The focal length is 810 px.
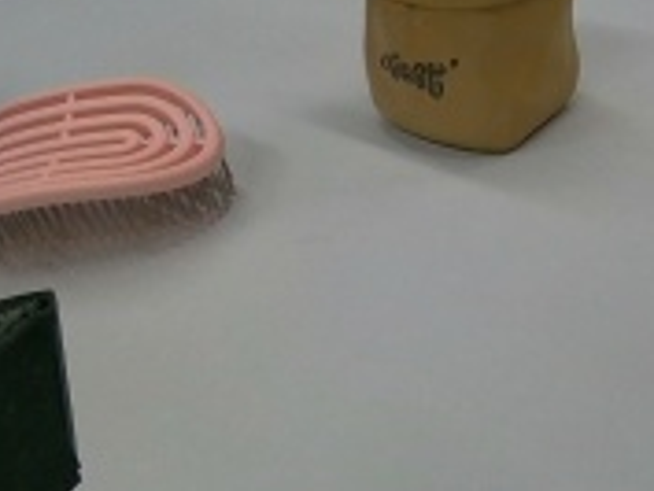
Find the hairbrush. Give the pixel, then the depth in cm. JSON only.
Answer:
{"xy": [75, 156], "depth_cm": 30.7}

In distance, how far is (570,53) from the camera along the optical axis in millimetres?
301

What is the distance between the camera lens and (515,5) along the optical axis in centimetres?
27.1

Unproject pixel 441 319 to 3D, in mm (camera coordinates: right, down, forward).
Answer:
(35, 22, 238)

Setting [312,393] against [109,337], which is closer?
[312,393]

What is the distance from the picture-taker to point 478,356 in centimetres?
22.3

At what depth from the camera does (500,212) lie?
274 millimetres

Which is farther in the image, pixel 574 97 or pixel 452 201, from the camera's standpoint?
pixel 574 97

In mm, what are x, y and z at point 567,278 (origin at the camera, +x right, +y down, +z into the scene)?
(74, 10, 241)

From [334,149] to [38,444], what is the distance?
0.846ft

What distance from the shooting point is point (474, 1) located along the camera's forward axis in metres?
0.27

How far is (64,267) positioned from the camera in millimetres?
304

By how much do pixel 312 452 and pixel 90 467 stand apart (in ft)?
0.20

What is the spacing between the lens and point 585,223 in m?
0.26

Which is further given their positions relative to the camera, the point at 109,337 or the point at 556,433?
the point at 109,337

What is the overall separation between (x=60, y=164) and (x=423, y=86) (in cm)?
13.6

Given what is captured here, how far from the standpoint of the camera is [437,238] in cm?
27.0

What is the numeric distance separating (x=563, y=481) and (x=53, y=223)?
8.67 inches

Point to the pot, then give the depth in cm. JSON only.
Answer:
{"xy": [474, 16], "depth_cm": 27.2}
